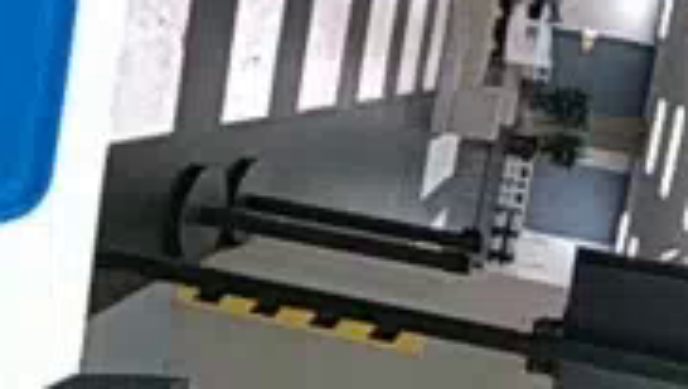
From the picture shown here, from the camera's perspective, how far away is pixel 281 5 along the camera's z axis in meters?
3.051

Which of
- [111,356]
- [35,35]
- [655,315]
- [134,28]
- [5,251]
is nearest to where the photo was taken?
[35,35]

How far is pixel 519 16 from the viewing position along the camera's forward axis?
9.279 meters

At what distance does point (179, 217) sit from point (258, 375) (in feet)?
1.826

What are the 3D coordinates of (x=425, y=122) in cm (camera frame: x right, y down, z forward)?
(66.5, -58.3, 657.6)

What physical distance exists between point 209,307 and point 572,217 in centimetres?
1035.7

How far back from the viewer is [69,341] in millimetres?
669

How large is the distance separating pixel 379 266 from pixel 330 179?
1249 mm

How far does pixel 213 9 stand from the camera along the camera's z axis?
2.535m

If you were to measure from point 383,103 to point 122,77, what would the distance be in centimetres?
292.7

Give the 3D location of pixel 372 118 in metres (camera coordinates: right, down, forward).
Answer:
(0.175, -0.440, 4.754)

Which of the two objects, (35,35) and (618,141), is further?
(618,141)

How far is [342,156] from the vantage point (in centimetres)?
431.9

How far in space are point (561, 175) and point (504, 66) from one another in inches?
136.06

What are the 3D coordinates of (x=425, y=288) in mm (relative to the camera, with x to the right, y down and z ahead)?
(286, 323, 2834)

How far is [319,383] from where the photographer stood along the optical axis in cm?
262.8

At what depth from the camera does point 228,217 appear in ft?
8.782

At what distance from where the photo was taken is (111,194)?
2.219 meters

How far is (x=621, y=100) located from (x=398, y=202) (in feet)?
23.220

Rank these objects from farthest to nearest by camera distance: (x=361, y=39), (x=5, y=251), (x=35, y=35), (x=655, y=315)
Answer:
(x=361, y=39)
(x=655, y=315)
(x=5, y=251)
(x=35, y=35)

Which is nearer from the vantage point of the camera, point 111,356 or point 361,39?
point 111,356

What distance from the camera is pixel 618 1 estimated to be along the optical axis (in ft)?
38.415

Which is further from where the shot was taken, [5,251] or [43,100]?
[5,251]
